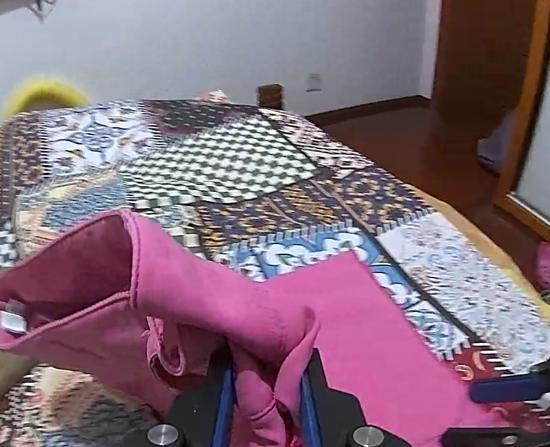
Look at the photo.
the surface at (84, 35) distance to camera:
124cm.
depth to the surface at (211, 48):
155cm.
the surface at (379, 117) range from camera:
218cm.
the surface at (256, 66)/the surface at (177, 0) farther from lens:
The surface at (256, 66).
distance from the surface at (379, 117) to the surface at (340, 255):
198cm.
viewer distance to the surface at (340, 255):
39cm.
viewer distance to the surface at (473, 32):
180cm.
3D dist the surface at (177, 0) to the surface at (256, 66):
49cm.
